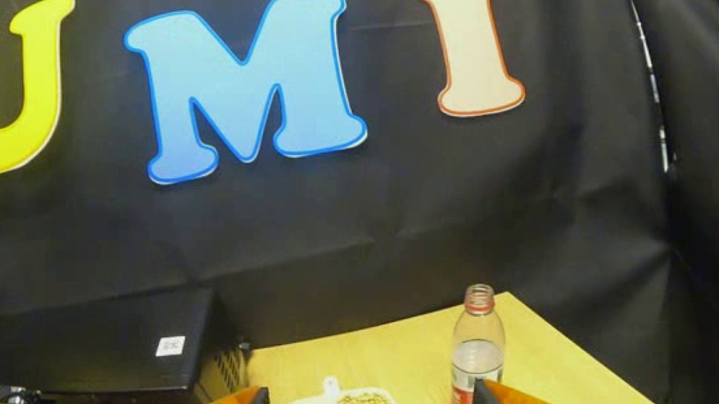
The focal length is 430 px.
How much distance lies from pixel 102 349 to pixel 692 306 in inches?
39.97

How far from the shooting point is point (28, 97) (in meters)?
0.465

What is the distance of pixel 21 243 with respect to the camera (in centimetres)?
51.2

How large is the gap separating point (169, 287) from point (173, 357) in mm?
238

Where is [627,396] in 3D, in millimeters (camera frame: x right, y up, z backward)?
(362, -293, -416)

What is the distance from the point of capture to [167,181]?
0.549 meters

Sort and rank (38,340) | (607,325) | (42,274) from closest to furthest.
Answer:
(38,340) < (42,274) < (607,325)

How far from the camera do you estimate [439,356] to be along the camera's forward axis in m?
0.617

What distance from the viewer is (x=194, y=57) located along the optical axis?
1.685 ft

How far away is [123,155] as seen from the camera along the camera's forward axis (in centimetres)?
52.9

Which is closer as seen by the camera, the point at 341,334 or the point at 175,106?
the point at 175,106

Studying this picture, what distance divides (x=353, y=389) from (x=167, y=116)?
0.522 metres

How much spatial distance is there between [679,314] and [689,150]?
394 millimetres

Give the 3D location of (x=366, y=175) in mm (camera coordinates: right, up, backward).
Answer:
(11, 44, -607)

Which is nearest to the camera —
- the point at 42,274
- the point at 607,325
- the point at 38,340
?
the point at 38,340

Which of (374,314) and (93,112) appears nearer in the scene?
(93,112)

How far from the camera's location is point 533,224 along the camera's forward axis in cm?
68.4

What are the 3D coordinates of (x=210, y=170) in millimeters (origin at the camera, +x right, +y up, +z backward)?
(-210, 52, -560)

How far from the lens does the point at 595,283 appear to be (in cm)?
69.2

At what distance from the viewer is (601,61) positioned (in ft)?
1.951

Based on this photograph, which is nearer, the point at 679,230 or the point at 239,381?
the point at 239,381

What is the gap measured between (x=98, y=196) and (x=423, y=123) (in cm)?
50.3

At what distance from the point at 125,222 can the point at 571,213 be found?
2.424ft
